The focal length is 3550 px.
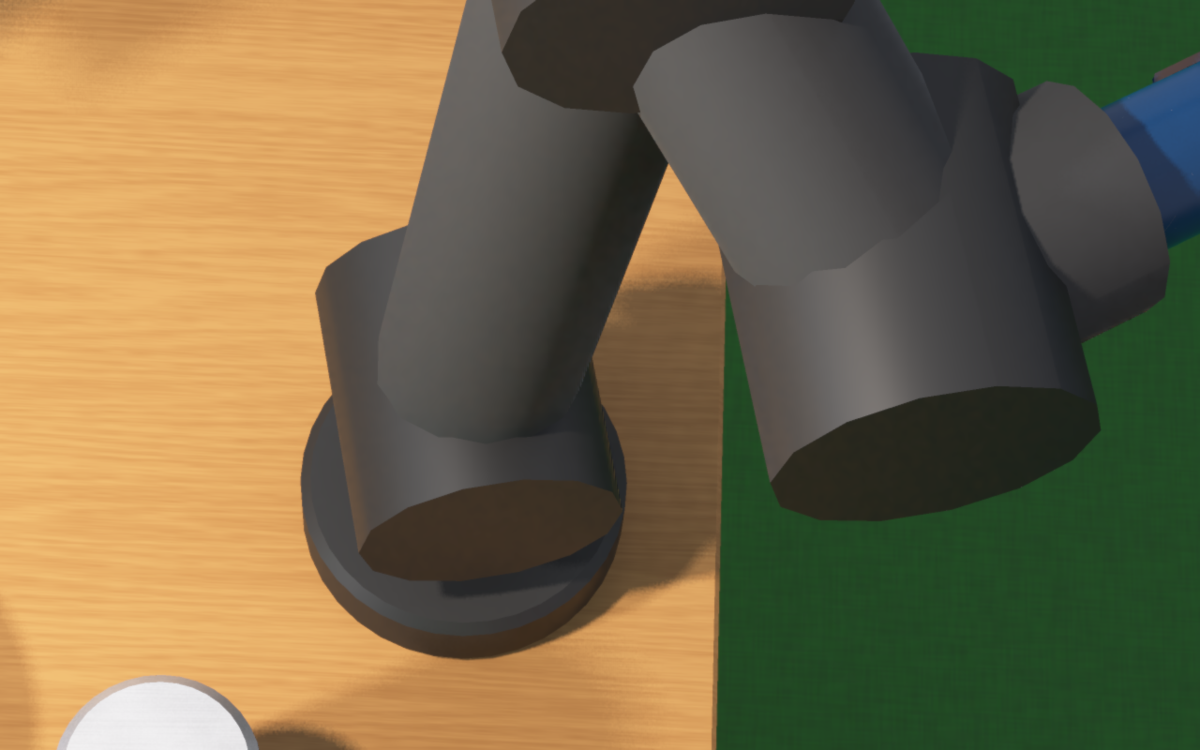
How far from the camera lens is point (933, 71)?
1015 mm

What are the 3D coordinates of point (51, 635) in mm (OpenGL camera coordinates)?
(-214, -102, -1386)

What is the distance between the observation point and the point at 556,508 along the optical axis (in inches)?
50.50

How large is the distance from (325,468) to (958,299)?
0.451 meters

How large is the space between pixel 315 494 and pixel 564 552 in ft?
0.365

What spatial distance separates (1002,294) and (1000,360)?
0.070ft

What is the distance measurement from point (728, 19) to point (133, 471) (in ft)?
1.713

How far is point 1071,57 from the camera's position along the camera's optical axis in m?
2.473

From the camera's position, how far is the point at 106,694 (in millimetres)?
1265

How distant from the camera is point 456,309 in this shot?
3.848 feet

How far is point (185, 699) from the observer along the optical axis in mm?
1264

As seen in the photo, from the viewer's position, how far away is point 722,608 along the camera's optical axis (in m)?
2.299

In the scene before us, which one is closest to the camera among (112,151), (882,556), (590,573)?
(590,573)

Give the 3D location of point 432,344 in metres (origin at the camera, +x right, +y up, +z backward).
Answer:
(-0.057, 0.010, -1.204)

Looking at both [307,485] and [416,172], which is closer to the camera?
[307,485]

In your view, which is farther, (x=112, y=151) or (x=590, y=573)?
(x=112, y=151)

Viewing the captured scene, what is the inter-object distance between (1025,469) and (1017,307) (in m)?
0.069

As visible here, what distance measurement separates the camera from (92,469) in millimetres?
1415

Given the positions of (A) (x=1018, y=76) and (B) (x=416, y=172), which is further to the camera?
(A) (x=1018, y=76)

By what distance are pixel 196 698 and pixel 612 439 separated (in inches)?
8.55

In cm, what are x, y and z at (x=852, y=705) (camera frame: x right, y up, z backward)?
(16.2, -21.2, -227.8)

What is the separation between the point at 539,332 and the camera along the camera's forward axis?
1.173m

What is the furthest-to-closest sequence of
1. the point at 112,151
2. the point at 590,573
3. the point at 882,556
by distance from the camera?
the point at 882,556 > the point at 112,151 > the point at 590,573
